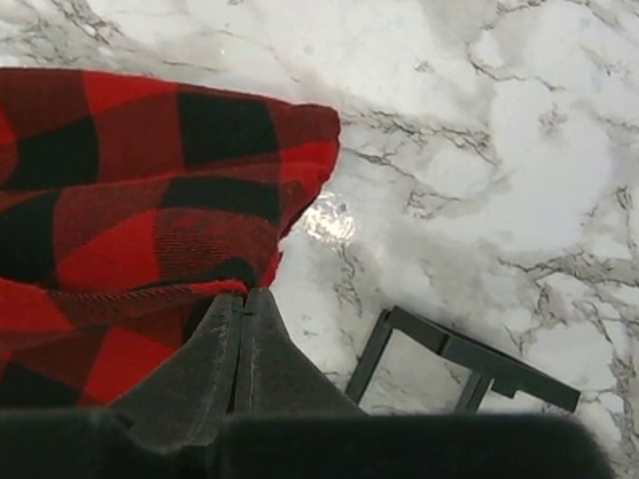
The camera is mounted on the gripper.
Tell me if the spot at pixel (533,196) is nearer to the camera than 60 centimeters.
yes

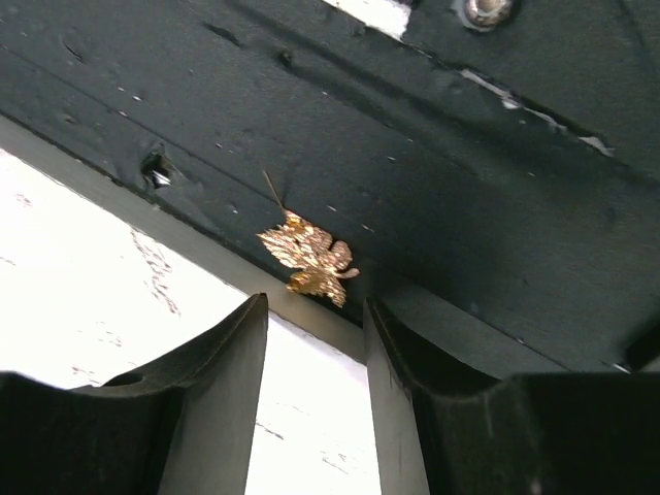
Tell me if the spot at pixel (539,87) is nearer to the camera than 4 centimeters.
no

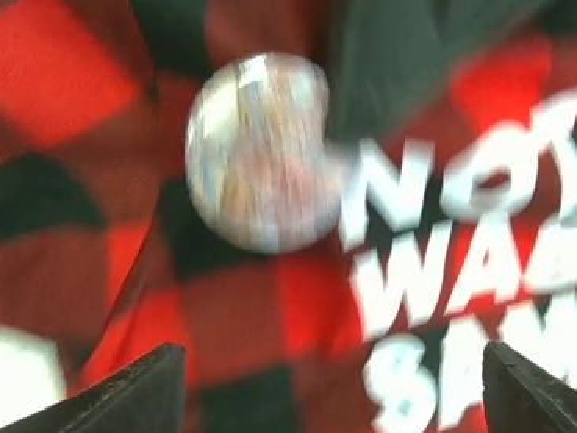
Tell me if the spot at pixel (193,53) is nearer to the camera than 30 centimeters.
yes

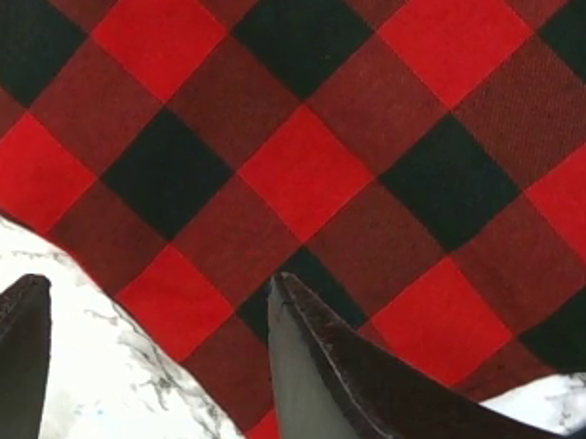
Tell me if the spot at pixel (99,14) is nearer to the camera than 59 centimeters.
yes

